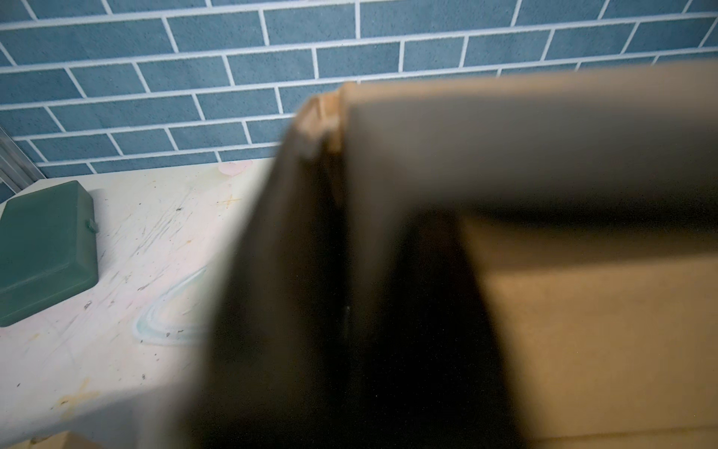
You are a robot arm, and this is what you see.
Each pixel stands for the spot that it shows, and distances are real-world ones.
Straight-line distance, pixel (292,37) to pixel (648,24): 515 mm.
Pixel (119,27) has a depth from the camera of 331 mm.
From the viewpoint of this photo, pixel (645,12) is 361 mm away.
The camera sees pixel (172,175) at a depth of 387 mm.
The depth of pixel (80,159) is 430 mm.
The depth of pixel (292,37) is 349 mm.
